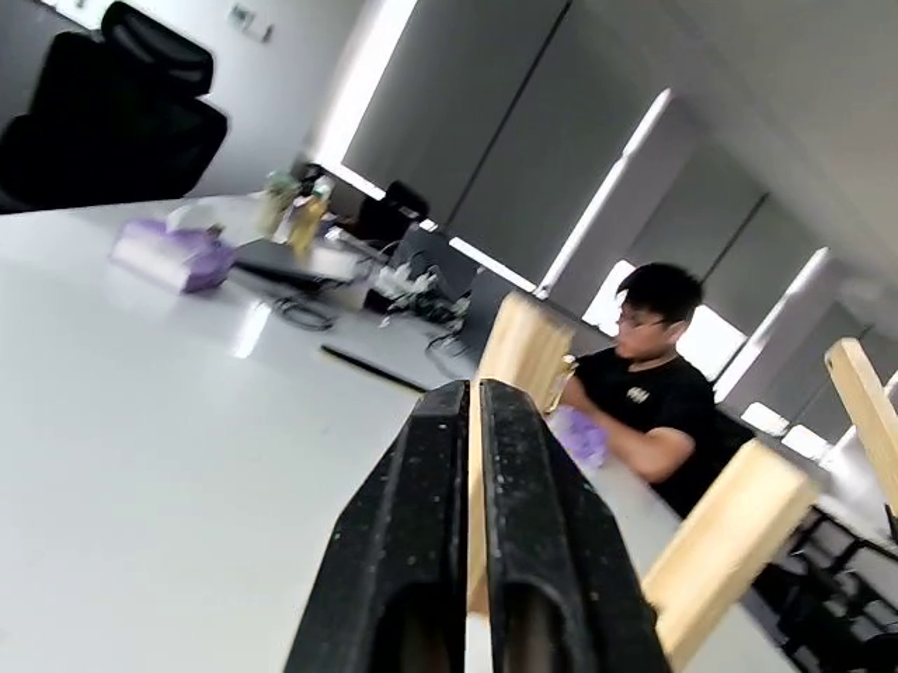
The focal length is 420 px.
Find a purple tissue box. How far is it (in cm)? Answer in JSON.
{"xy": [188, 260], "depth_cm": 56.1}
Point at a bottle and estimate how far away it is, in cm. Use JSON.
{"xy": [306, 216], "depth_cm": 111.4}
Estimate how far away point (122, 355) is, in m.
0.390
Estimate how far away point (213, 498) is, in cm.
30.4
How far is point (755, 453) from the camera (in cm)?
23.0
